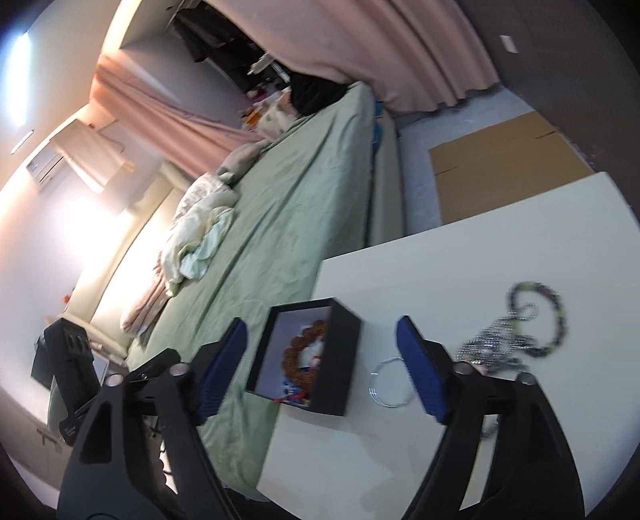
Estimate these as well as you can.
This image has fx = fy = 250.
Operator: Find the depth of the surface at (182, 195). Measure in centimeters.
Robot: 219.5 cm
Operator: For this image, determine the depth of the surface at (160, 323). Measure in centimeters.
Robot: 105.0 cm
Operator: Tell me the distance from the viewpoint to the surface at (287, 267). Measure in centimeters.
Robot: 47.6 cm
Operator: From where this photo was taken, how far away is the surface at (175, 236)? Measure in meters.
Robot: 1.022 m
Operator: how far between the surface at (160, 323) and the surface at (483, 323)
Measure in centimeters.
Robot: 134.1 cm
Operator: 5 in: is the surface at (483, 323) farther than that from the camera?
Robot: yes
